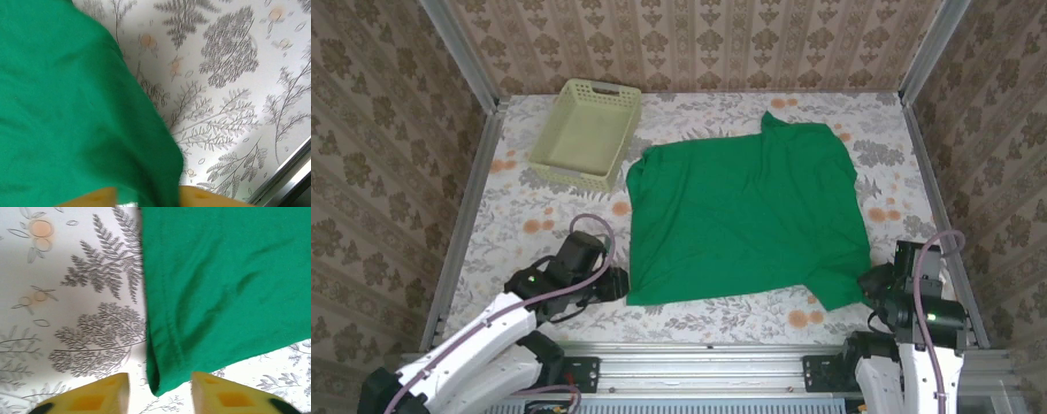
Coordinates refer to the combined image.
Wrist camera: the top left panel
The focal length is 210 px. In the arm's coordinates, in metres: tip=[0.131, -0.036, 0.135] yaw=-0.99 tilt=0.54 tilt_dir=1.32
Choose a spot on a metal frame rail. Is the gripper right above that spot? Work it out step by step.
Metal frame rail: pixel (286, 182)
Where the gripper would land: (193, 146)
Error right in the image ≈ 0.083 m
Error up in the image ≈ -0.029 m
Image right, in the arm's axes = (cos(yaw), sin(yaw)) = (cos(-0.99), sin(-0.99)) = (0.549, -0.836)
Image up, in the arm's axes = (-sin(yaw), cos(yaw)) = (0.836, 0.549)
Move = error right * image right + error up * image up = 0.083 * (0.549, -0.836) + (-0.029) * (0.836, 0.549) = (0.021, -0.085) m
Goal = tip + move = (0.131, -0.036) + (0.021, -0.085) = (0.152, -0.121) m
Distance to move = sqrt(0.021^2 + (-0.085)^2) = 0.088 m
Lined up (within 0.02 m)? 0.088 >= 0.02, so no
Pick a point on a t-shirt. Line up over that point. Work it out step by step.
T-shirt: pixel (81, 113)
Where the gripper would land: (193, 146)
Error right in the image ≈ -0.123 m
Error up in the image ≈ 0.035 m
Image right, in the arm's axes = (cos(yaw), sin(yaw)) = (cos(-0.99), sin(-0.99)) = (0.549, -0.836)
Image up, in the arm's axes = (-sin(yaw), cos(yaw)) = (0.836, 0.549)
Move = error right * image right + error up * image up = -0.123 * (0.549, -0.836) + 0.035 * (0.836, 0.549) = (-0.038, 0.122) m
Goal = tip + move = (0.131, -0.036) + (-0.038, 0.122) = (0.093, 0.086) m
Distance to move = sqrt((-0.038)^2 + 0.122^2) = 0.128 m
Already lined up (within 0.02 m)? 0.128 >= 0.02, so no
